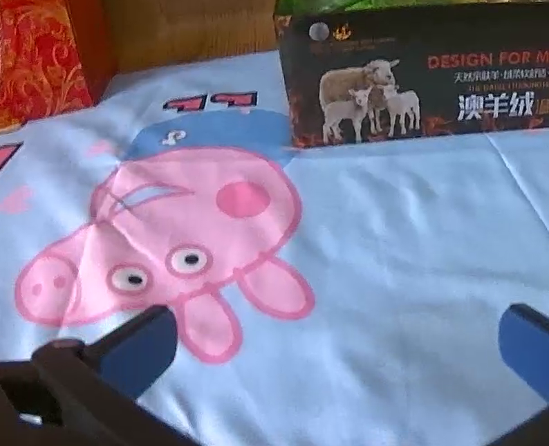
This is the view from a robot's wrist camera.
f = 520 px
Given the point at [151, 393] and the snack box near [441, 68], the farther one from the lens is the snack box near [441, 68].
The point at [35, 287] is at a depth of two hundred forty-nine millimetres.
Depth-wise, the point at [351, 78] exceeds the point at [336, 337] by eighty-one millimetres.
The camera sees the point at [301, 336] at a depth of two hundred three millimetres.
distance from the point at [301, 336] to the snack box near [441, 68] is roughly one hundred seventy-two millimetres
